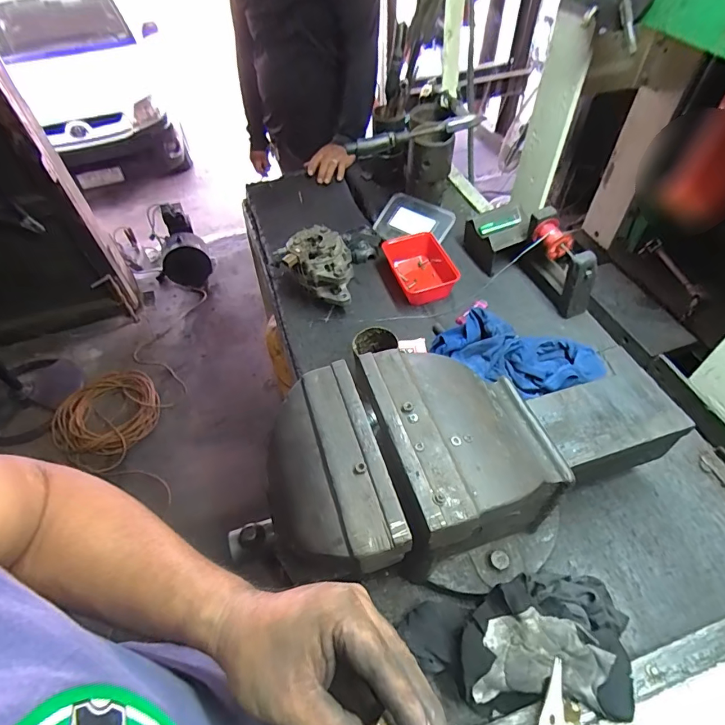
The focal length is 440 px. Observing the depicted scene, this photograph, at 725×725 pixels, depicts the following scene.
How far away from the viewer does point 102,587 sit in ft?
1.102

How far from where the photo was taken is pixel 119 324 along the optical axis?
197.4cm

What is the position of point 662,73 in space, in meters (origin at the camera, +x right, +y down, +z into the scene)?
(0.696, -0.670, 1.023)

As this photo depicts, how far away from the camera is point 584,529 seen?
2.020 feet

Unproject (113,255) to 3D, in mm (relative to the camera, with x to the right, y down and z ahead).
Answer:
(-1041, -445, 1841)

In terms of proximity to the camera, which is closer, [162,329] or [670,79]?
[670,79]

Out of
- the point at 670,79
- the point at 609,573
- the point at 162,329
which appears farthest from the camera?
the point at 162,329

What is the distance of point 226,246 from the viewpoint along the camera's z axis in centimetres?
273.3

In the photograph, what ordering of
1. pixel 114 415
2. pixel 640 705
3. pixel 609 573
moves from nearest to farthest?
pixel 640 705
pixel 609 573
pixel 114 415

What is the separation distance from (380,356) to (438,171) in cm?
59.6

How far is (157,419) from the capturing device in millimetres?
1695

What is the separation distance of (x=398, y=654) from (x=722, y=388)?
795 mm

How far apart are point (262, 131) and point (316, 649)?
5.127 feet

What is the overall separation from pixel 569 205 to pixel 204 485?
92.36 inches

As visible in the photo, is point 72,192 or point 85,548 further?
point 72,192

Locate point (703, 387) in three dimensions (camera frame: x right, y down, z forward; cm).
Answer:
(62.3, 4.6, 80.4)

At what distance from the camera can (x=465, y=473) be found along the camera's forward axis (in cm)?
39.8

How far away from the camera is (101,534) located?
0.343 m

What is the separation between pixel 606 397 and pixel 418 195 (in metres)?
0.672

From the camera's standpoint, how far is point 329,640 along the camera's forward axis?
0.269 metres

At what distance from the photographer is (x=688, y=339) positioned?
1.010 m

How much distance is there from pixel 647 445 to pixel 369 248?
0.678 m

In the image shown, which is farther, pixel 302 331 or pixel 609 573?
pixel 302 331
